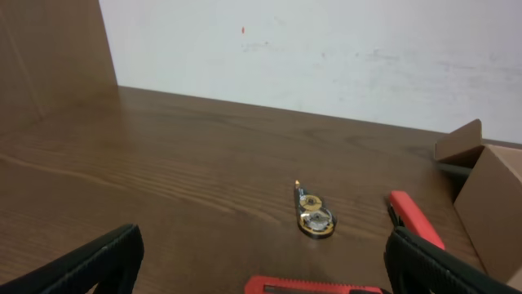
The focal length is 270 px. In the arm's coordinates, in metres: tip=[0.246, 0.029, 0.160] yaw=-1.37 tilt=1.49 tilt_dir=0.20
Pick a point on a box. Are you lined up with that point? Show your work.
Box: at (488, 201)
Where the gripper would land if lowered vertically: below the picture
Gap right in the picture ≈ 0.266 m
Gap up in the picture ≈ 0.164 m
Picture right, in the arm's axes = (cos(yaw), sin(yaw)) = (cos(-1.37), sin(-1.37)) = (0.199, -0.980)
Picture up, in the arm's axes = (-sin(yaw), cos(yaw)) = (0.980, 0.199)
Move = gap right × picture right + gap up × picture up = 0.266 × (0.199, -0.980) + 0.164 × (0.980, 0.199) = (0.214, -0.228) m
New position = tip + move = (0.246, 0.029) + (0.214, -0.228) = (0.460, -0.199) m
Length of the move = √(0.214² + (-0.228)²) = 0.313 m
Lined up (within 0.02 m)? 0.313 ≥ 0.02, so no
